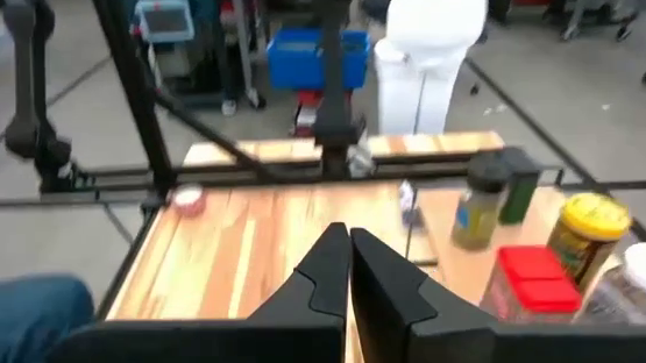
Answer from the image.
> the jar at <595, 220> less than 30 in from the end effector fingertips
Yes
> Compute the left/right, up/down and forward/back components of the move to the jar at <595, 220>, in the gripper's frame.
9.0 in to the right, 3.6 in down and 7.5 in forward
